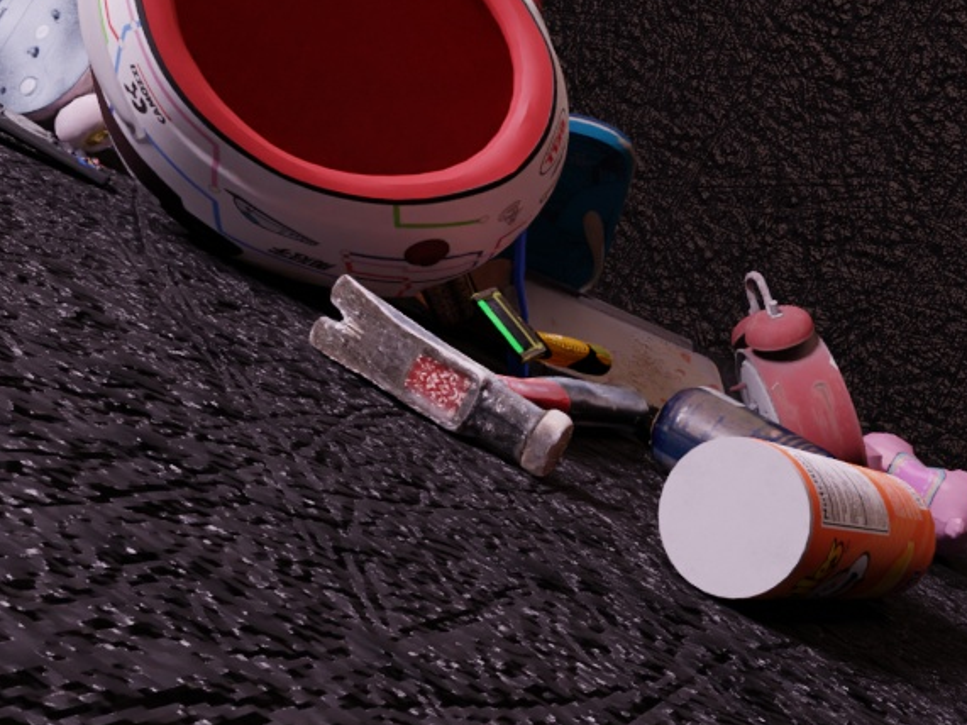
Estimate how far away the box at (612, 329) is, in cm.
115.0
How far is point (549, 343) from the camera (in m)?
0.802
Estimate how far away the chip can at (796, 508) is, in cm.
68.7
